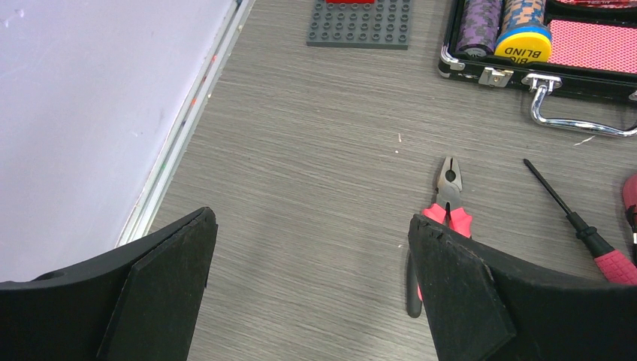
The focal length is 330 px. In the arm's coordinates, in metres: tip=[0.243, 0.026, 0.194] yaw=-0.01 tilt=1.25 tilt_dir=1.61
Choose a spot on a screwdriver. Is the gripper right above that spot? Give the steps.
Screwdriver: at (617, 268)
Going straight down, the gripper lands at: (340, 268)
Gap right in the image ≈ 0.236 m
Gap up in the image ≈ -0.007 m
Image right, in the arm's axes = (cos(yaw), sin(yaw)) = (cos(-0.01), sin(-0.01)) = (1.000, -0.010)
Image up, in the arm's axes = (-sin(yaw), cos(yaw)) = (0.010, 1.000)
Move = gap right × image right + gap up × image up = 0.236 × (1.000, -0.010) + (-0.007) × (0.010, 1.000) = (0.236, -0.009) m
Goal = tip + move = (0.243, 0.026) + (0.236, -0.009) = (0.479, 0.017) m
Length of the move = √(0.236² + (-0.009)²) = 0.236 m
Lined up (within 0.02 m)? 0.236 ≥ 0.02, so no
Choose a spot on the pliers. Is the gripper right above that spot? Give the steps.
Pliers: at (448, 204)
Going straight down, the gripper lands at: (340, 268)
Gap right in the image ≈ 0.107 m
Gap up in the image ≈ 0.057 m
Image right, in the arm's axes = (cos(yaw), sin(yaw)) = (cos(-0.01), sin(-0.01)) = (1.000, -0.010)
Image up, in the arm's axes = (-sin(yaw), cos(yaw)) = (0.010, 1.000)
Move = gap right × image right + gap up × image up = 0.107 × (1.000, -0.010) + 0.057 × (0.010, 1.000) = (0.108, 0.056) m
Goal = tip + move = (0.243, 0.026) + (0.108, 0.056) = (0.351, 0.082) m
Length of the move = √(0.108² + 0.056²) = 0.122 m
Lined up (within 0.02 m)? 0.122 ≥ 0.02, so no
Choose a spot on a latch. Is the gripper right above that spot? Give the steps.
Latch: at (494, 78)
Going straight down, the gripper lands at: (340, 268)
Gap right in the image ≈ 0.168 m
Gap up in the image ≈ 0.187 m
Image right, in the arm's axes = (cos(yaw), sin(yaw)) = (cos(-0.01), sin(-0.01)) = (1.000, -0.010)
Image up, in the arm's axes = (-sin(yaw), cos(yaw)) = (0.010, 1.000)
Move = gap right × image right + gap up × image up = 0.168 × (1.000, -0.010) + 0.187 × (0.010, 1.000) = (0.170, 0.185) m
Goal = tip + move = (0.243, 0.026) + (0.170, 0.185) = (0.413, 0.211) m
Length of the move = √(0.170² + 0.185²) = 0.251 m
Lined up (within 0.02 m)? 0.251 ≥ 0.02, so no
